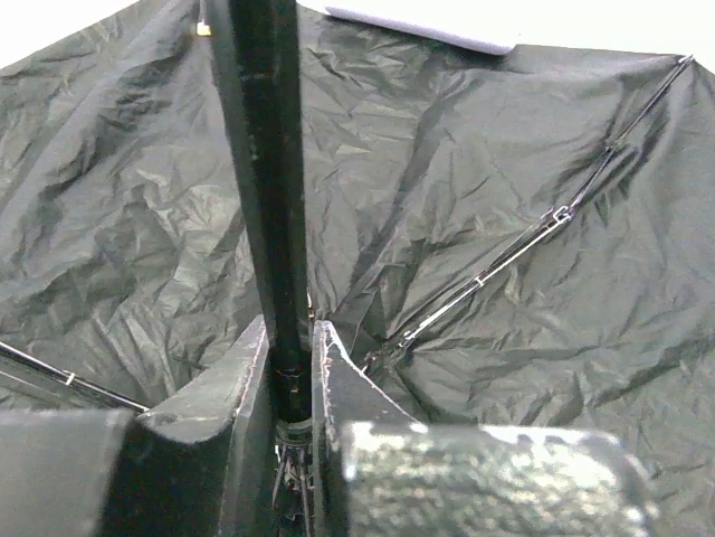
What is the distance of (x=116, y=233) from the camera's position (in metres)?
0.309

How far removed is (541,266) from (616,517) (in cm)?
29.9

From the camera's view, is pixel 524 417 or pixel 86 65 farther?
pixel 86 65

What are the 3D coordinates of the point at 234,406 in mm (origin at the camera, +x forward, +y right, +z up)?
(79, -21, -23)

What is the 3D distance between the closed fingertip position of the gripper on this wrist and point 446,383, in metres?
0.140

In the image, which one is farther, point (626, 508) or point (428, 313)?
point (428, 313)

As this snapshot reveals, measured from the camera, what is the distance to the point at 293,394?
10.7 centimetres

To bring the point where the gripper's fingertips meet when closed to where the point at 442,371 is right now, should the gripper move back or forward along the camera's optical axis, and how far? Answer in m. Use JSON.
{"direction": "forward", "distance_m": 0.120}

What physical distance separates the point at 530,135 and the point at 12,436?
1.321ft

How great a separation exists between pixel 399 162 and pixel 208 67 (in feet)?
0.656

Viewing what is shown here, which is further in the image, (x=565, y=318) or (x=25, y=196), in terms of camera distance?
(x=25, y=196)

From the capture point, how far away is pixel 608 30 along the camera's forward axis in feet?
1.595

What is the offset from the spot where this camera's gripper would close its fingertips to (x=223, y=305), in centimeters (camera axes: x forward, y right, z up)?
(13.5, -6.1, -0.4)

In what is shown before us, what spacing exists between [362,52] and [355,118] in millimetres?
91

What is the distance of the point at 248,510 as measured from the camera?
67mm

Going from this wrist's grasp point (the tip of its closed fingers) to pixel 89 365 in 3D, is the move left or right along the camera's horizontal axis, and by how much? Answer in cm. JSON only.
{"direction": "left", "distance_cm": 13.1}

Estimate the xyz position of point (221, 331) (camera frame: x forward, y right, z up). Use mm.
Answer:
(273, -78, -36)

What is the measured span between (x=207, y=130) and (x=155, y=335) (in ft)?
0.585

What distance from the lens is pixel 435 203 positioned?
0.339 meters

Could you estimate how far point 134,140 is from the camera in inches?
14.22

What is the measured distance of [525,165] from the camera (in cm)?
36.5

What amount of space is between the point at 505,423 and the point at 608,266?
130 millimetres

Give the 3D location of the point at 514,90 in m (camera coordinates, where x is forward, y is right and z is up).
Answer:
(0.416, 0.130, 0.148)

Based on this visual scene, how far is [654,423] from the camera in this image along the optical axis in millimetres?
259

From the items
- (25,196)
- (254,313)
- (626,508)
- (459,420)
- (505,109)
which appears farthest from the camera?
(505,109)

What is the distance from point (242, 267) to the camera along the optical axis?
29.9 centimetres

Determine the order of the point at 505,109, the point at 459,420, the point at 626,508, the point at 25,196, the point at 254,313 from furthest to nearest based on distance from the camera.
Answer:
the point at 505,109 → the point at 25,196 → the point at 254,313 → the point at 459,420 → the point at 626,508
